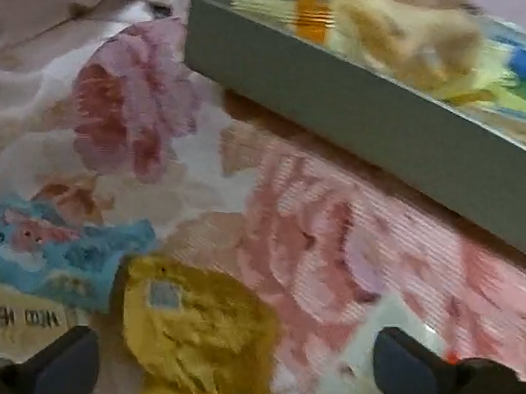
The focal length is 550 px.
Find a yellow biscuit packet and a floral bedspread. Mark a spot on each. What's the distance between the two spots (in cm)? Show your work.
Yellow biscuit packet: pixel (199, 332), depth ≈ 19.4 cm
Floral bedspread: pixel (91, 118), depth ≈ 28.1 cm
Difference across the image ≈ 11.1 cm
Depth difference = 28.1 - 19.4 = 8.7 cm
Distance = √(difference across the image² + depth difference²) = √(11.1² + 8.7²) = 14.1 cm
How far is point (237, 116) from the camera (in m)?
0.259
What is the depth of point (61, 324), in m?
0.186
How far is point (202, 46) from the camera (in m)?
0.239
